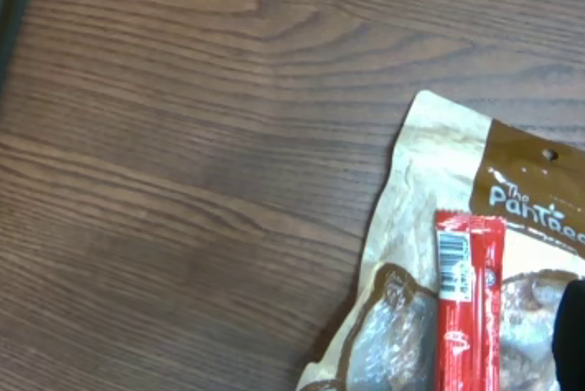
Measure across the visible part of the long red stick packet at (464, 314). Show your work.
Real size ~ 2.8 cm
Opposite edges: (439, 314), (499, 314)
Apparent size = 499 - 439 = 60 px
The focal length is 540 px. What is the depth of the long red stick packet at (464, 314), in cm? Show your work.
Depth = focal length * real size / apparent size = 540 * 2.8 / 60 = 25.2 cm
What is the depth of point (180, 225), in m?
0.318
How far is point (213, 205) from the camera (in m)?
0.317
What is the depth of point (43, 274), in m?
0.324
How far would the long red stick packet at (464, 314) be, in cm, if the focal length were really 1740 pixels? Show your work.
Depth = focal length * real size / apparent size = 1740 * 2.8 / 60 = 81.2 cm
